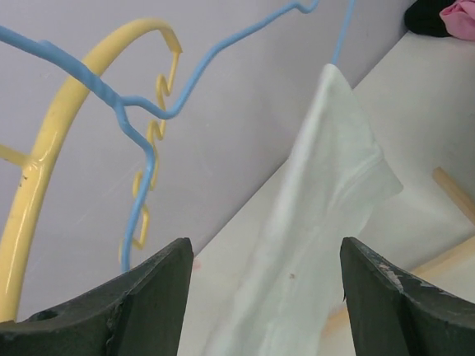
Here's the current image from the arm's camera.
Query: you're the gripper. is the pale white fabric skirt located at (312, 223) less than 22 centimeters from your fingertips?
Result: Yes.
